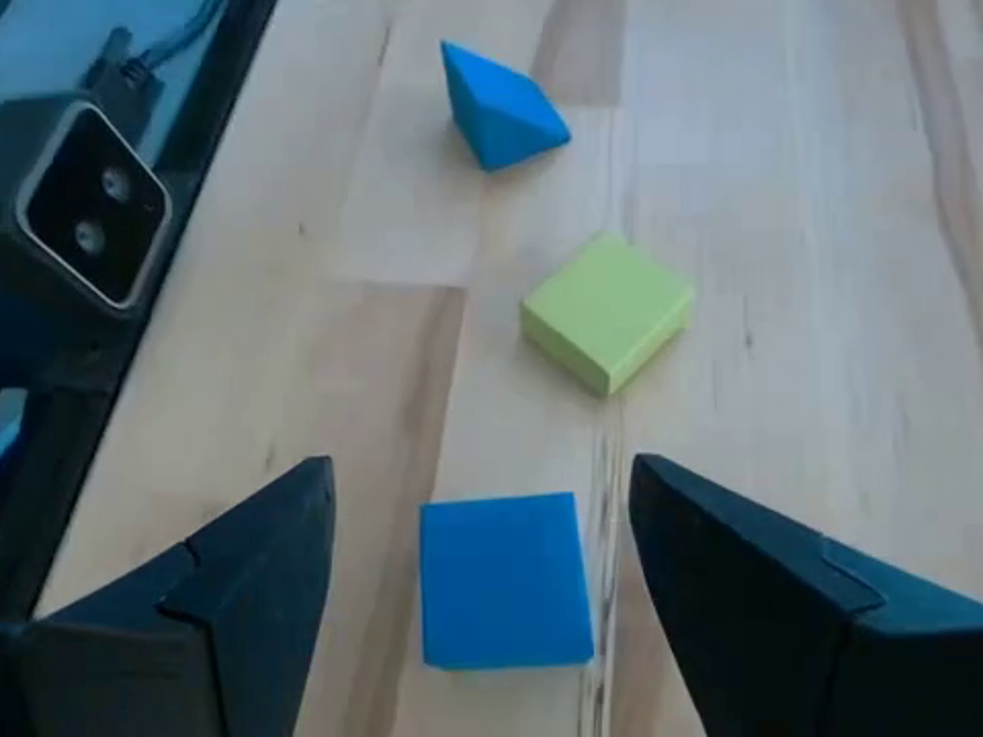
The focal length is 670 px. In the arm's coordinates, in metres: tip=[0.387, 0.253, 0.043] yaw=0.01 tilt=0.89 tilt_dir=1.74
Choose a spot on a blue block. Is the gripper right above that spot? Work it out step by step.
Blue block: at (506, 607)
Where the gripper would land: (504, 526)
Offset right in the picture ~ -0.001 m
Offset up in the picture ~ -0.015 m
Picture right, in the arm's axes = (cos(yaw), sin(yaw)) = (cos(0.01), sin(0.01)) = (1.000, 0.010)
Picture up, in the arm's axes = (-sin(yaw), cos(yaw)) = (-0.010, 1.000)
Move = offset right * picture right + offset up * picture up = -0.001 * (1.000, 0.010) + (-0.015) * (-0.010, 1.000) = (-0.001, -0.015) m
New position = tip + move = (0.387, 0.253) + (-0.001, -0.015) = (0.386, 0.238) m
Distance to move = sqrt((-0.001)**2 + (-0.015)**2) = 0.015 m
Lined up (within 0.02 m)? 0.015 < 0.02, so yes
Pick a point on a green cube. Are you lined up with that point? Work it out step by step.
Green cube: at (607, 310)
Where the gripper would land: (504, 526)
Offset right in the picture ~ 0.027 m
Offset up in the picture ~ 0.055 m
Picture right, in the arm's axes = (cos(yaw), sin(yaw)) = (cos(0.01), sin(0.01)) = (1.000, 0.010)
Picture up, in the arm's axes = (-sin(yaw), cos(yaw)) = (-0.010, 1.000)
Move = offset right * picture right + offset up * picture up = 0.027 * (1.000, 0.010) + 0.055 * (-0.010, 1.000) = (0.026, 0.055) m
New position = tip + move = (0.387, 0.253) + (0.026, 0.055) = (0.413, 0.308) m
Distance to move = sqrt(0.026**2 + 0.055**2) = 0.061 m
Lined up (within 0.02 m)? 0.061 >= 0.02, so no
